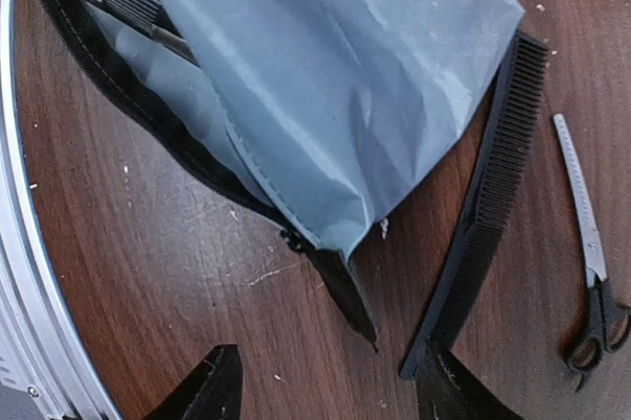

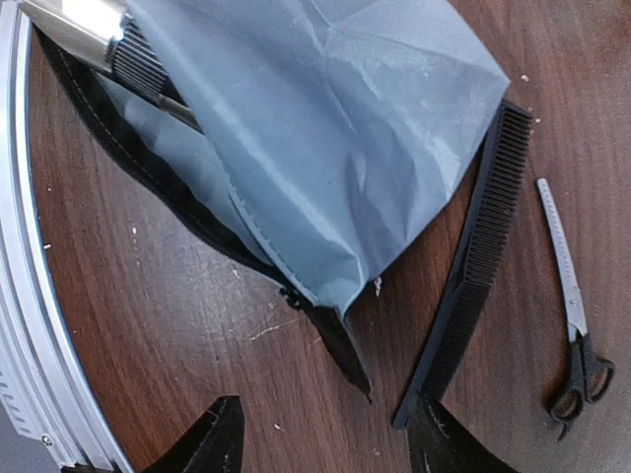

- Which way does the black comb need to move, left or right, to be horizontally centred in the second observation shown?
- left
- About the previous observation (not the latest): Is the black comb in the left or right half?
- right
